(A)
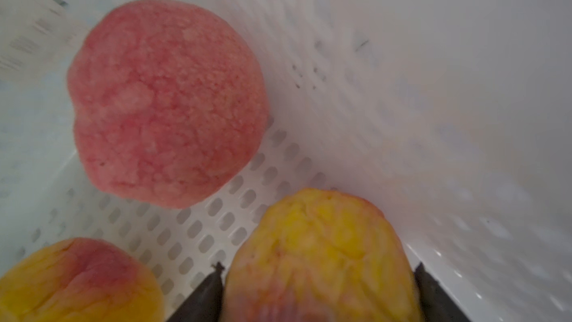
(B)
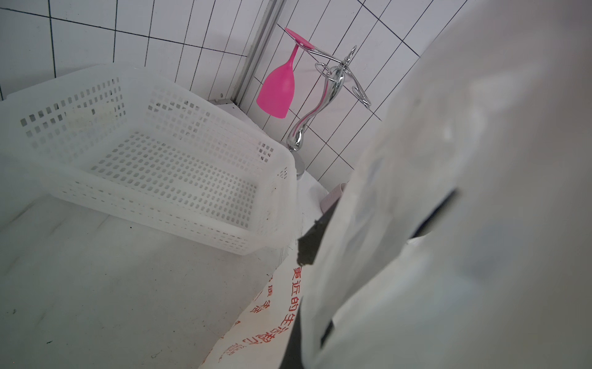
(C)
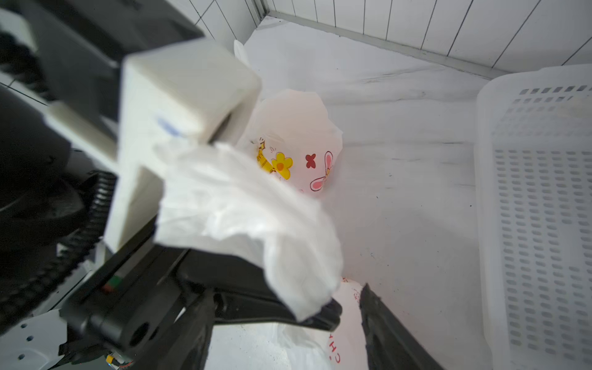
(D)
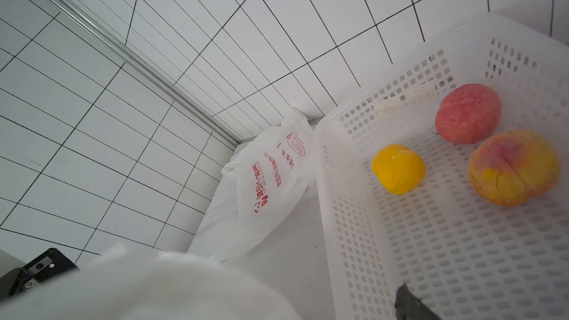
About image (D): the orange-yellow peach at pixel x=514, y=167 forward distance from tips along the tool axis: 133 millimeters
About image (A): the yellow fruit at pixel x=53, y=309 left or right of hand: Left
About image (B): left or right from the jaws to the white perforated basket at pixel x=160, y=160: Left
